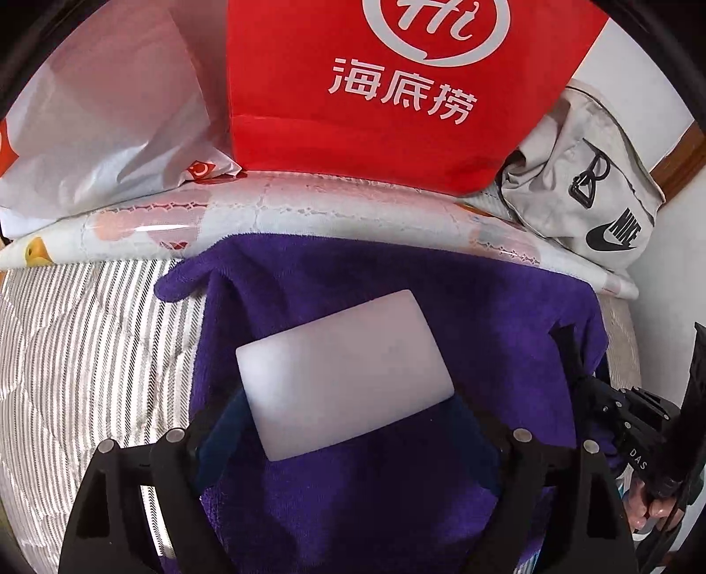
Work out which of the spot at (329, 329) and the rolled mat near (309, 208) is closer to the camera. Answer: Should be the spot at (329, 329).
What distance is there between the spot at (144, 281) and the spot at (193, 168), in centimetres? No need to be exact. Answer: Somewhere around 9 centimetres.
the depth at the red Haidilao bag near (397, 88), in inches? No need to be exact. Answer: Depth: 5 inches.
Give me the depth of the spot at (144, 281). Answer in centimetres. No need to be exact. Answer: Depth: 14 centimetres.
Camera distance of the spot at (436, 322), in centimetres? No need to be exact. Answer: Its depth is about 17 centimetres.
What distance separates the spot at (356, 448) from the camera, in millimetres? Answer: 131 millimetres, roughly.
